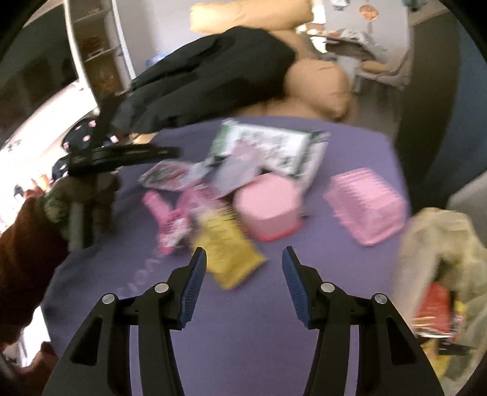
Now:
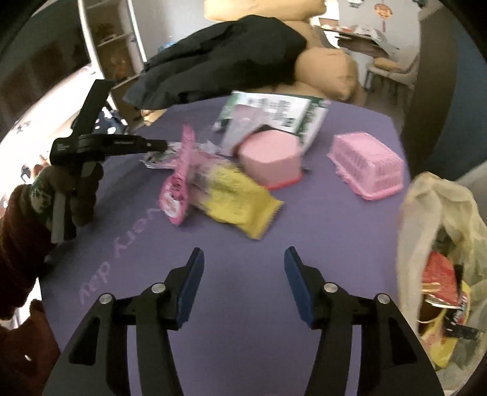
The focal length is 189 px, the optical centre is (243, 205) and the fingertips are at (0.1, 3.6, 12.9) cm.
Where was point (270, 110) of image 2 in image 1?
[265, 146]
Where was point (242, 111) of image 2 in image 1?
[235, 148]
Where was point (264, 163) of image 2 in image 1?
[264, 218]
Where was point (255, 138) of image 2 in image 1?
[252, 186]
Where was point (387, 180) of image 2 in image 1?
[387, 223]
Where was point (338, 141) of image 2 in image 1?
[338, 183]
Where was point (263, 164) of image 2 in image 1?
[262, 219]
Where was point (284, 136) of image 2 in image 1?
[282, 185]
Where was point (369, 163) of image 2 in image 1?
[371, 211]
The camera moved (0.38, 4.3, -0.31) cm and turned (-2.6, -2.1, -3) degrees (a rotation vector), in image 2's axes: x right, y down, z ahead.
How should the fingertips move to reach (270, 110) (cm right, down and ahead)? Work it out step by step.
In image 1: (265, 146)
Lens distortion: too large to triangulate
Depth ≈ 22.4 cm
Right of the camera ≈ 3.5 cm
Down from the camera ≈ -12.5 cm
From the fingertips = (right, down, depth) - fingertips = (3.5, -12.5, 22.4) - (0.1, 3.6, 12.9) = (3.4, -16.1, 9.5) cm
If I closed now, would that point be between the fingertips? no
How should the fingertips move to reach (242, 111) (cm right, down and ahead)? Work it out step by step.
In image 1: (235, 148)
Lens distortion: too large to triangulate
Depth ≈ 21.7 cm
Right of the camera ≈ -0.2 cm
Down from the camera ≈ -11.8 cm
From the fingertips = (right, down, depth) - fingertips = (-0.2, -11.8, 21.7) - (0.1, 3.6, 12.9) = (-0.3, -15.4, 8.8) cm
If I closed now, would that point be between the fingertips? no
